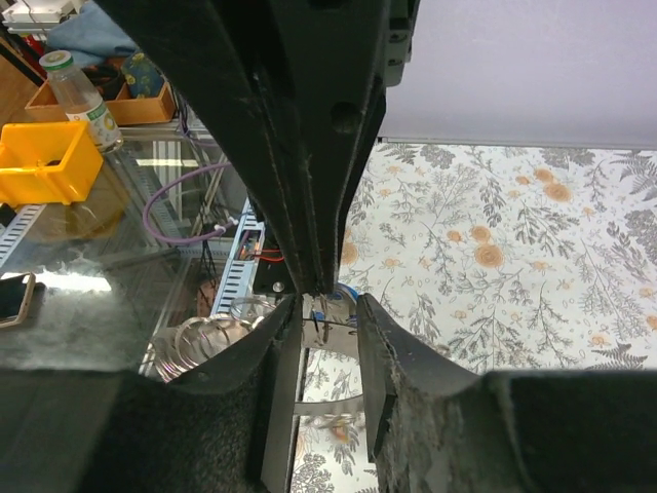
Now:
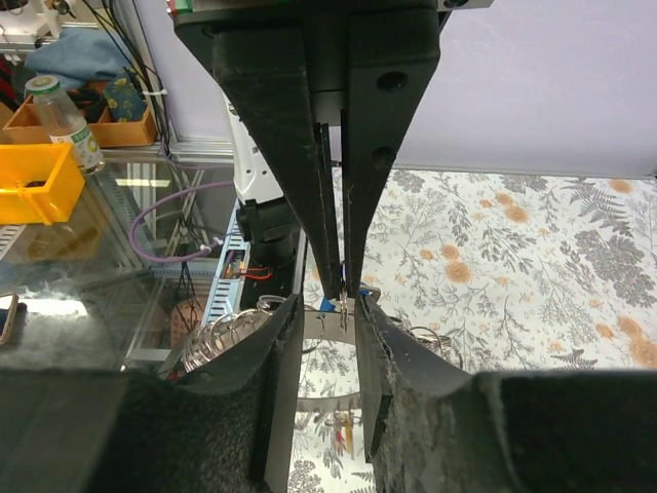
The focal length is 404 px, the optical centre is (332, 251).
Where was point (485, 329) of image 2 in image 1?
[517, 318]
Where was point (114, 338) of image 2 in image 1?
[130, 319]
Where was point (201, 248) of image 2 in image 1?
[216, 227]
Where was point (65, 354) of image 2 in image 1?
[78, 335]
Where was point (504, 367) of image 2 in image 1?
[537, 361]
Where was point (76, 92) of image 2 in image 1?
[94, 69]
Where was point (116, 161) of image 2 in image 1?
[136, 140]
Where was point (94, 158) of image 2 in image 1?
[112, 136]
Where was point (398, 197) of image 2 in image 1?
[425, 174]
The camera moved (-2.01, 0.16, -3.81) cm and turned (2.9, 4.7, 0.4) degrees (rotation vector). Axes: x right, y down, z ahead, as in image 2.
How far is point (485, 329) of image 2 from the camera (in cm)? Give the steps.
Same point in image 1: (517, 318)
Lens distortion: small
Corrected for the turn = (517, 318) rotated by (-2.9, -4.7, -0.4) degrees = (480, 335)
Shift in y = 335 - 329 = 6 px, too small to triangulate
Depth by eye ≈ 54.8 cm
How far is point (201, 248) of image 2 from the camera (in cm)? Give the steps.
Same point in image 1: (216, 227)
Lens distortion: small
Corrected for the turn = (216, 227) rotated by (-2.9, -4.7, -0.4) degrees = (179, 248)
Shift in x = 179 - 201 = -22 px
Pixels from centre = 179 - 332 = -153 px
Depth = (focal length × move right - pixels from centre × move ahead) / shift = (404 × (-2.01) - (-153) × (-3.81)) / (-22) = (-812.04 - 582.93) / (-22) = -1394.97 / (-22) = 63.4 cm
